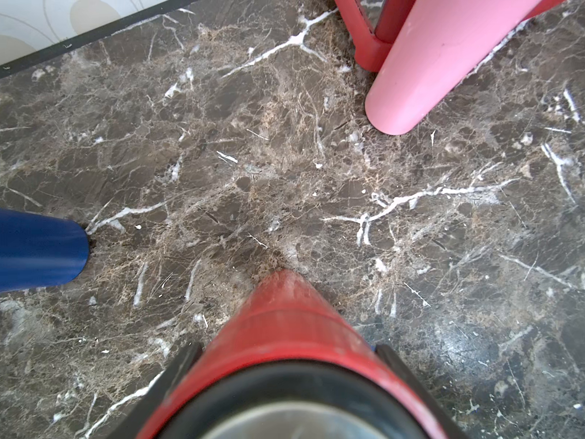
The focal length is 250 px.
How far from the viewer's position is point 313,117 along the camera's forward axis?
28.6 centimetres

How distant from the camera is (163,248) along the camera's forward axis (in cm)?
26.0

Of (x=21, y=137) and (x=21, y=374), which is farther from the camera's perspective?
(x=21, y=137)

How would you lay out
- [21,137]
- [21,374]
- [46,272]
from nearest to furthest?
[46,272], [21,374], [21,137]

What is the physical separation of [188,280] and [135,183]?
4.58 inches

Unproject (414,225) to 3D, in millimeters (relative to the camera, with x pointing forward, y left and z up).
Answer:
(275, -133, -6)

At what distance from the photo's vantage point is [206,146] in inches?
10.89

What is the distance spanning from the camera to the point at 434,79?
0.202 m

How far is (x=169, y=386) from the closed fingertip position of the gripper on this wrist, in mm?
41

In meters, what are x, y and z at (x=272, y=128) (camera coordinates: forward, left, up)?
(0.282, 0.023, 0.098)

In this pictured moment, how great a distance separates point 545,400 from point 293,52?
44.4cm

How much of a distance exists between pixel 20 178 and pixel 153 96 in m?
0.168

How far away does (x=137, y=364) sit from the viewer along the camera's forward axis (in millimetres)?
245

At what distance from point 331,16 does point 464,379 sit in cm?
41.0

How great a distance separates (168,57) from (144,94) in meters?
0.051

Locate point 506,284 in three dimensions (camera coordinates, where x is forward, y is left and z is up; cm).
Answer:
(27.0, -22.9, -6.5)

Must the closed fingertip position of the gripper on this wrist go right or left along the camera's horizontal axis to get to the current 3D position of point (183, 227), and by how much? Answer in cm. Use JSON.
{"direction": "left", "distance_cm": 11.6}

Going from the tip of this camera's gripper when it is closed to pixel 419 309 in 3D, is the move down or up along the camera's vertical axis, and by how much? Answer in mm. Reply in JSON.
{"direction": "down", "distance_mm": 38}

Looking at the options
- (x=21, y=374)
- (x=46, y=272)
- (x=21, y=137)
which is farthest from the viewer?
(x=21, y=137)

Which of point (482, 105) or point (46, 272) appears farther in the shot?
point (482, 105)

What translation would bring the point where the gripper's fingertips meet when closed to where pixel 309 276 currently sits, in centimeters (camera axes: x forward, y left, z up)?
(16.9, -2.1, -0.7)

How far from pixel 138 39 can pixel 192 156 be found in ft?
0.510

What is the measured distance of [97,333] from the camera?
24.7 centimetres

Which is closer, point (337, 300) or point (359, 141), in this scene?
point (337, 300)

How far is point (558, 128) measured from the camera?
0.971ft

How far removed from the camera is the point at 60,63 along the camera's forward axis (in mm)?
282

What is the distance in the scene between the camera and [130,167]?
10.64 inches
